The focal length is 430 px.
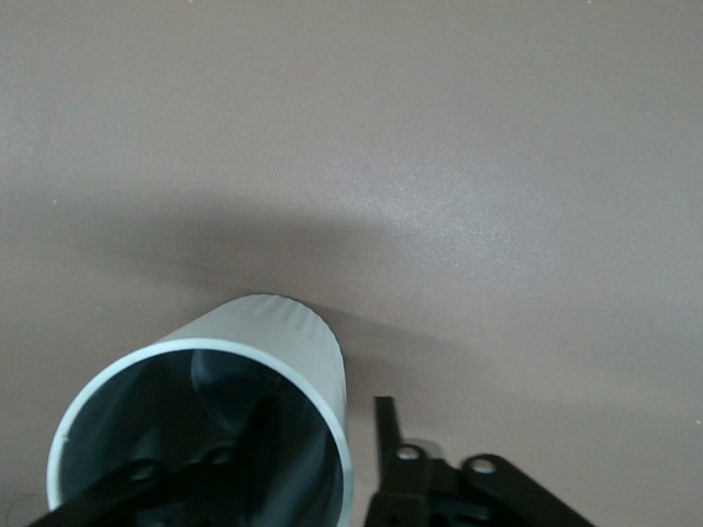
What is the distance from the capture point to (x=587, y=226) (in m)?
0.201

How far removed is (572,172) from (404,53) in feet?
0.314

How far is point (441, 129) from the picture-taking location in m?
0.195

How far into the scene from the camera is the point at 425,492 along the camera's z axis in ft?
0.317

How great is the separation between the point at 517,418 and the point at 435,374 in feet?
0.156

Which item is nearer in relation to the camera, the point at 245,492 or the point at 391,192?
the point at 245,492

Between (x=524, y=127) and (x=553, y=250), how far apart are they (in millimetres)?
59

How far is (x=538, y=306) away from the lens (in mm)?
204

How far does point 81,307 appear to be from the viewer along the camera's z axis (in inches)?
7.92

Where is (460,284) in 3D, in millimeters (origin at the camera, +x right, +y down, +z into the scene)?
(51, 9, 203)

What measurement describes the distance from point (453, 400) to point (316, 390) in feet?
0.360

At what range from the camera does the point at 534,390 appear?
0.683 feet

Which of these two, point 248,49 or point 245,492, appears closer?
point 245,492

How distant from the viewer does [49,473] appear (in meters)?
0.119

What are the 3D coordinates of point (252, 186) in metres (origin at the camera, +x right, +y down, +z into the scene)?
(-0.047, -0.037, 0.197)

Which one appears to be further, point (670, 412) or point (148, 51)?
point (670, 412)

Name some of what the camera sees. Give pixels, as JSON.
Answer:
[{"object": "cup", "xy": [237, 418]}]

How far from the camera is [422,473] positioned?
108 mm
